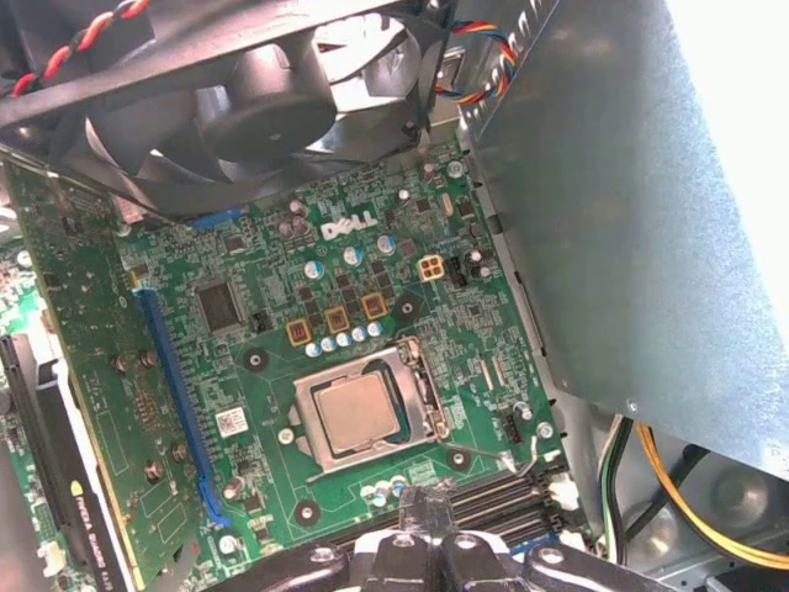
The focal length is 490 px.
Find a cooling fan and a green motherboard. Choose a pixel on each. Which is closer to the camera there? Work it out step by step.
Cooling fan: pixel (201, 107), depth ≈ 11.9 cm
Green motherboard: pixel (329, 333), depth ≈ 22.8 cm
Comparison: 11.9 < 22.8
Answer: cooling fan
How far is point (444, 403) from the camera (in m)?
0.23
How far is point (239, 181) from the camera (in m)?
0.17
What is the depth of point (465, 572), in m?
0.10
